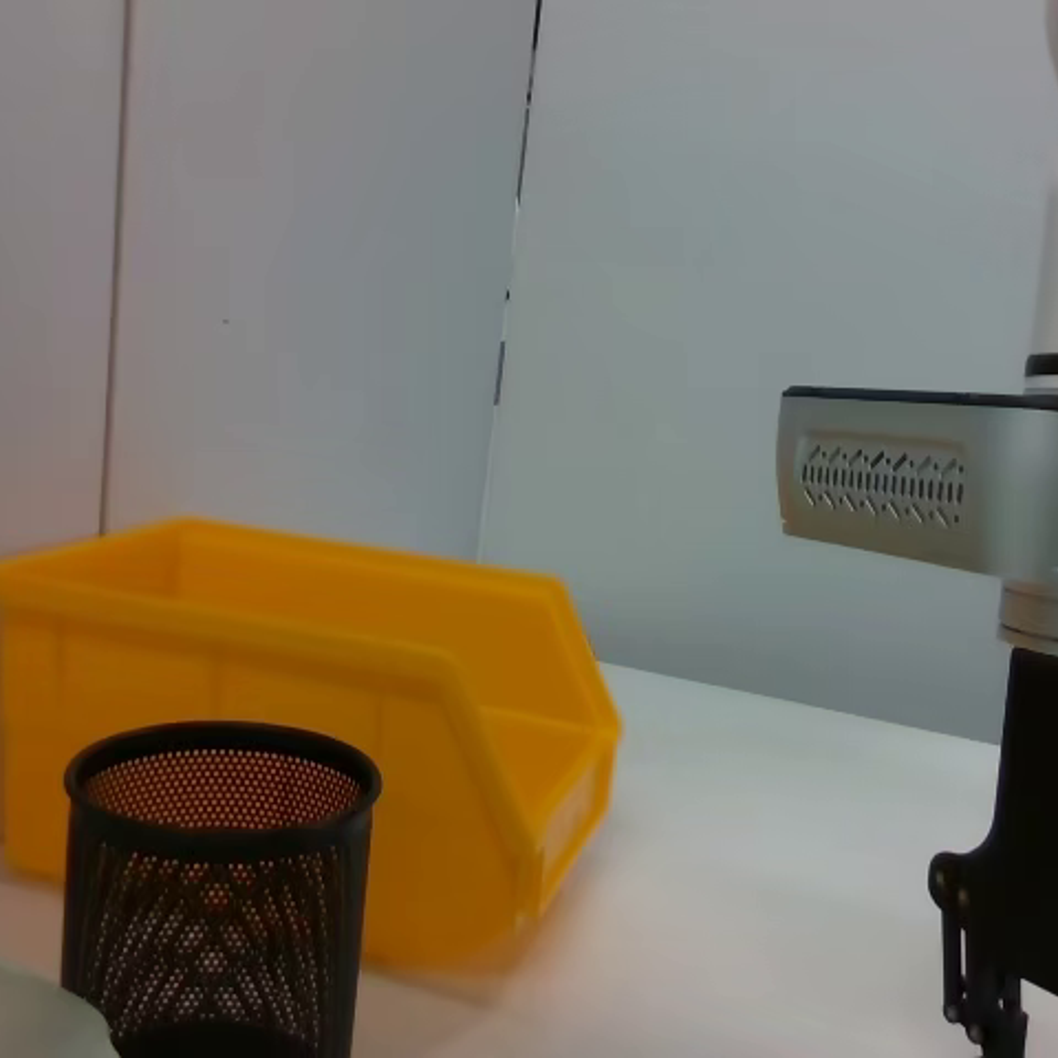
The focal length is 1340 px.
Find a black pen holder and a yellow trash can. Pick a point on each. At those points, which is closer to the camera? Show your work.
Black pen holder: pixel (221, 884), depth ≈ 32.8 cm
Yellow trash can: pixel (351, 706), depth ≈ 45.1 cm
Compare the depths: 32.8 < 45.1
Closer to the camera: black pen holder
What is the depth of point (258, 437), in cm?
66.8
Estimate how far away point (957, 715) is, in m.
0.927
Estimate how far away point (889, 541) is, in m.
0.368
